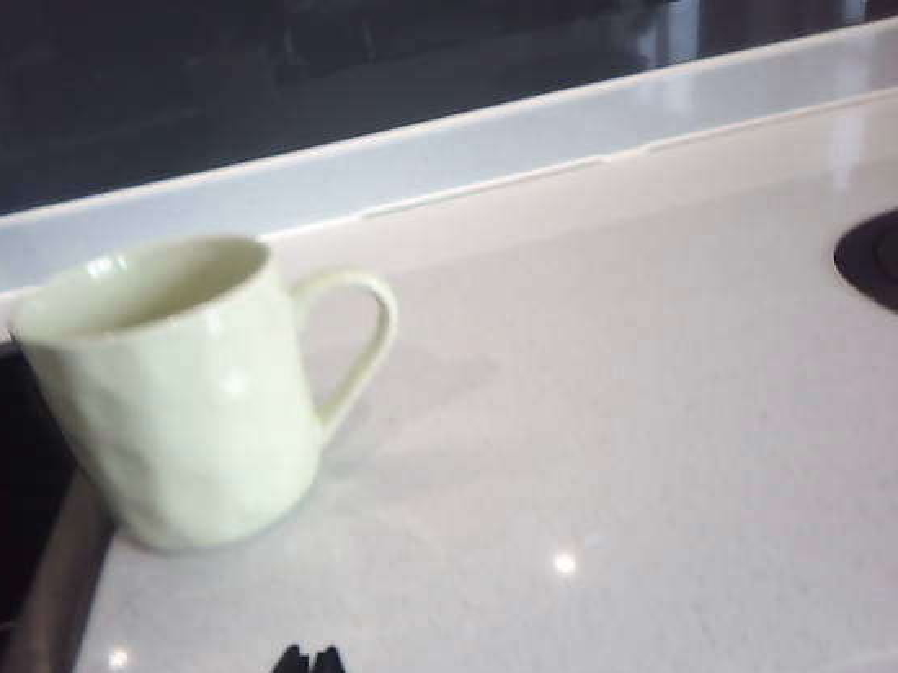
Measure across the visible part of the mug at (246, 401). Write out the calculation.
True span ≈ 10.9 cm
Endpoints: (163, 244), (298, 500)
Span in the image = √((298 − 163)² + (500 − 244)²) = 289 px
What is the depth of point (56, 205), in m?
0.564
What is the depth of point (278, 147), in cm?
56.9
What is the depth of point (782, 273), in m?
0.375
